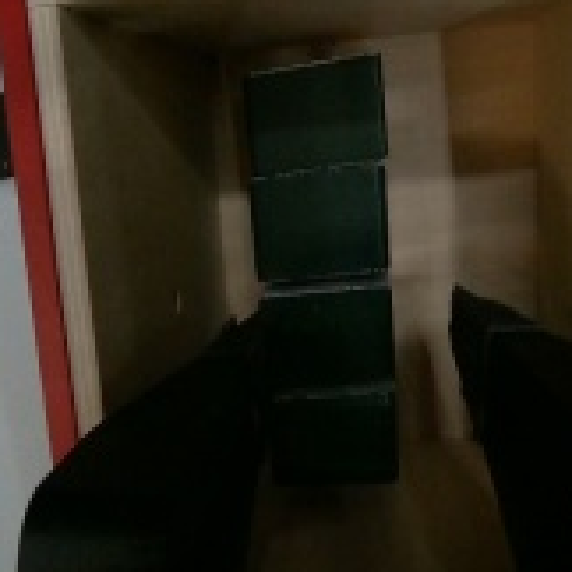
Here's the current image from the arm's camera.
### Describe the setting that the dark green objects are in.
They are inside a dimly lit, light wooden box or compartment.

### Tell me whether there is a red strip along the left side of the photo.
Yes, there is.

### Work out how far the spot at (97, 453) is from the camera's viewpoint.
approx. 8.4 centimeters

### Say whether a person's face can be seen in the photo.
No, there isn't one.

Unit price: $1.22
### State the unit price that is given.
$1.22

